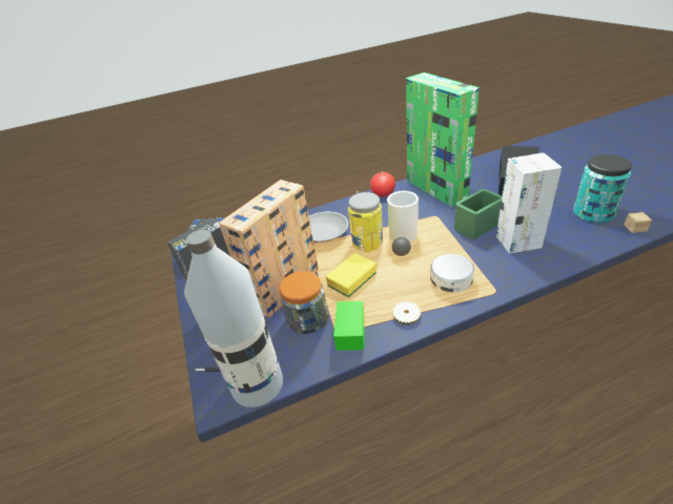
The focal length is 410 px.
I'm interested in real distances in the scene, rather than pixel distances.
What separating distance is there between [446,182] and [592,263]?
0.368 meters

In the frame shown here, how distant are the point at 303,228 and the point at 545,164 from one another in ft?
1.573

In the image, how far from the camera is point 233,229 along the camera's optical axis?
0.692 meters

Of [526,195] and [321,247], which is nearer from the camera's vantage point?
[526,195]

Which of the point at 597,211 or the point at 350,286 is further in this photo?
the point at 597,211

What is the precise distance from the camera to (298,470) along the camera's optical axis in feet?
3.917

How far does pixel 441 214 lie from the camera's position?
102.5 centimetres

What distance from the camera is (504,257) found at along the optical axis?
87.4 centimetres

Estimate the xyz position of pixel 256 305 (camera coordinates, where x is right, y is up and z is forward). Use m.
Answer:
(-0.112, -0.074, 0.575)

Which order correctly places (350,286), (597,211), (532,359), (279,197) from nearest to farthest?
(279,197) < (350,286) < (597,211) < (532,359)

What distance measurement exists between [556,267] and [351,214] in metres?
0.432

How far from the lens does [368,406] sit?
132.6 cm

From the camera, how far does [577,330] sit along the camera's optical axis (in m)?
1.466

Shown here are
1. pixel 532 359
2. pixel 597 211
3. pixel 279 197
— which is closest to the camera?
pixel 279 197

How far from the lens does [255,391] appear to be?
2.095ft

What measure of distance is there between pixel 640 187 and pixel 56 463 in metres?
1.857

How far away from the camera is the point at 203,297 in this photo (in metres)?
0.519

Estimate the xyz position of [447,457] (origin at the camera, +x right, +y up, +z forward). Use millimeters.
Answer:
(317, -588, 1176)

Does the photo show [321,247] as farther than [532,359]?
No

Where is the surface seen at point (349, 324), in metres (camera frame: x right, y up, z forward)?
(0.023, -0.128, 0.722)

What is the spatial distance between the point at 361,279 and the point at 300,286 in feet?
0.509

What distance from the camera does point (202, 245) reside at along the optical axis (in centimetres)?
49.8

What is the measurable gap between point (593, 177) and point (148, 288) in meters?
1.802
